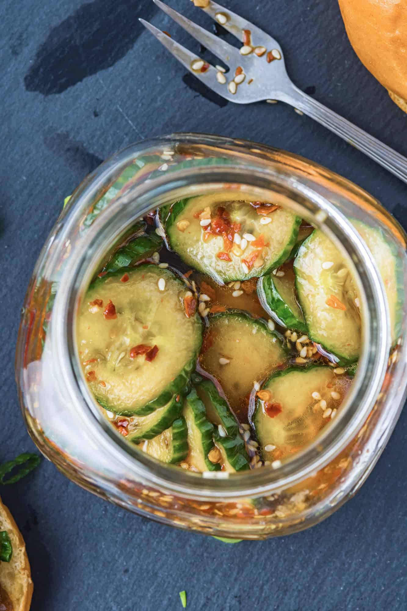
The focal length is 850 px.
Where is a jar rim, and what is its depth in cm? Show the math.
Position in the image: (172, 192)
Endpoints: (110, 160), (325, 463)
Span in pixels = sqrt((325 - 110)**2 + (463 - 160)**2) = 372 px
True span ~ 9.5 cm
Distance from the camera = focal length * true span / span in pixels = 850 * 9.5 / 372 = 21.7 cm
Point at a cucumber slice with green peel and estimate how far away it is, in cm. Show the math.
Position in the image: (136, 338)
Endpoints: (136, 413), (139, 265)
Span in pixels = sqrt((139 - 136)**2 + (413 - 265)**2) = 148 px
True span ~ 3.8 cm
Distance from the camera = focal length * true span / span in pixels = 850 * 3.8 / 148 = 21.8 cm
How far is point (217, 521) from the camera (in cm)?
22.4
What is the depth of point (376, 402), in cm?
22.0
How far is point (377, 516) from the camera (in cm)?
26.8
